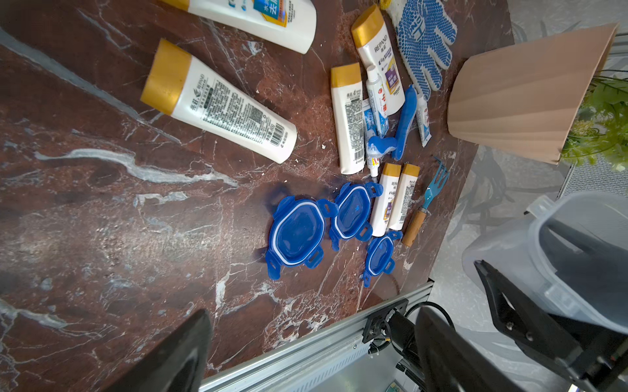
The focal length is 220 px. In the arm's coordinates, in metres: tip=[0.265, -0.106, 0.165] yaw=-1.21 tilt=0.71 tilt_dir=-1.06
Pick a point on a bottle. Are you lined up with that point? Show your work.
Bottle: pixel (186, 90)
Spot straight below the gripper: (205, 204)
Offset right in the image: about -0.004 m
Offset up in the image: about 0.090 m
Image right, in the arm's axes = (cos(yaw), sin(yaw)) = (cos(-1.21), sin(-1.21)) = (0.353, -0.936)
Image up, in the arm's axes = (-sin(yaw), cos(yaw)) = (0.936, 0.353)
Move = offset right * image right + offset up * image up = -0.004 * (0.353, -0.936) + 0.090 * (0.936, 0.353) = (0.083, 0.036) m
New position = tip + move = (0.265, -0.106) + (0.083, 0.036) = (0.348, -0.070) m
Distance to move = sqrt(0.083^2 + 0.036^2) = 0.090 m
Lined up (within 0.02 m)? 0.090 >= 0.02, so no
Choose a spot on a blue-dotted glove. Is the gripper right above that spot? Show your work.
Blue-dotted glove: pixel (426, 29)
Spot straight below the gripper: (205, 204)
Offset right in the image: about 0.337 m
Offset up in the image: about 0.180 m
Image right, in the arm's axes = (cos(yaw), sin(yaw)) = (cos(-1.21), sin(-1.21)) = (0.353, -0.936)
Image up, in the arm's axes = (-sin(yaw), cos(yaw)) = (0.936, 0.353)
Move = offset right * image right + offset up * image up = 0.337 * (0.353, -0.936) + 0.180 * (0.936, 0.353) = (0.287, -0.252) m
New position = tip + move = (0.265, -0.106) + (0.287, -0.252) = (0.552, -0.358) m
Distance to move = sqrt(0.287^2 + (-0.252)^2) = 0.382 m
Lined up (within 0.02 m)? 0.382 >= 0.02, so no
